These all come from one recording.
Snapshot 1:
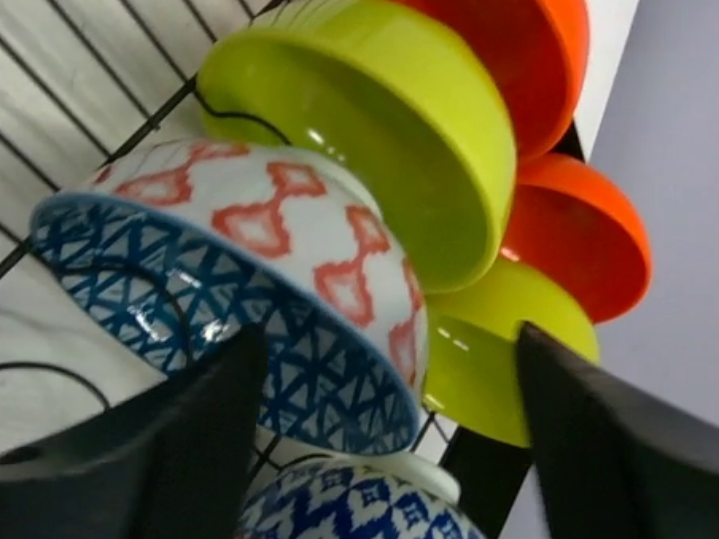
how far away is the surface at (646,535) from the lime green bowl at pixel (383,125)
16.9 centimeters
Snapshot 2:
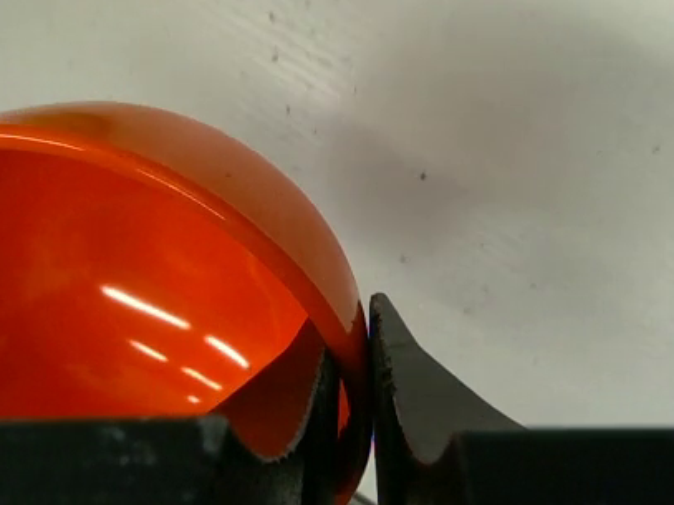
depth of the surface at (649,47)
20.1 centimeters
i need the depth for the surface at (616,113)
21.2 centimeters
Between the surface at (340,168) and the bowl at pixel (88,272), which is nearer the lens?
The bowl at pixel (88,272)
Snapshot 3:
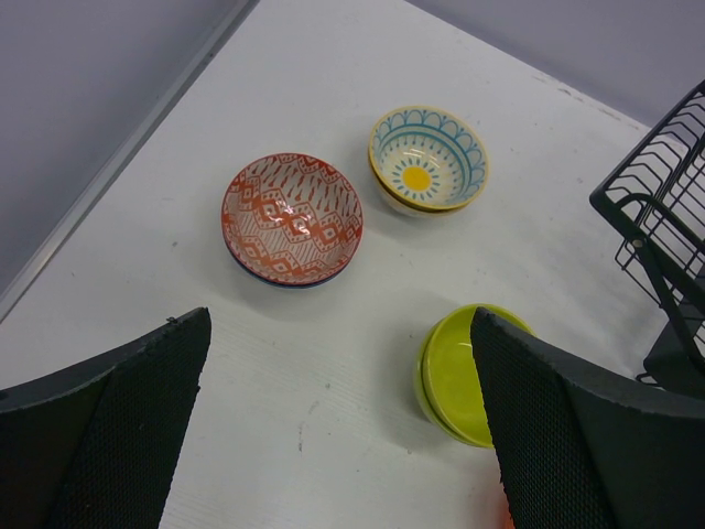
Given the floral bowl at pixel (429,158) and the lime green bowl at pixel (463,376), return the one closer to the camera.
The lime green bowl
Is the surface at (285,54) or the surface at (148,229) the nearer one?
The surface at (148,229)
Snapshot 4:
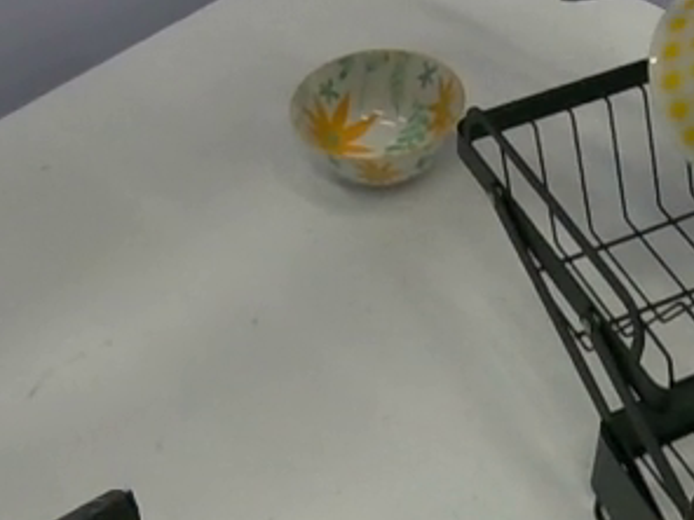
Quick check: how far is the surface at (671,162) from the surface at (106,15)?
50.0 centimeters
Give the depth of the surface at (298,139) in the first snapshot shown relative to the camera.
22.7 centimeters
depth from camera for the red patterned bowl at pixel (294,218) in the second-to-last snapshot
41.0 centimeters
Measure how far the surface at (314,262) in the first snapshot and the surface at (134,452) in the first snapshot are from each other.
6.4 centimeters
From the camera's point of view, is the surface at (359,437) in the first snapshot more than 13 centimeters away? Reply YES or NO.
YES
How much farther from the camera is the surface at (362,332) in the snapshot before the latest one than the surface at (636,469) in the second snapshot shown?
38.1 centimeters
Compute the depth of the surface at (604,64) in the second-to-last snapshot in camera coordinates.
60.2 centimeters
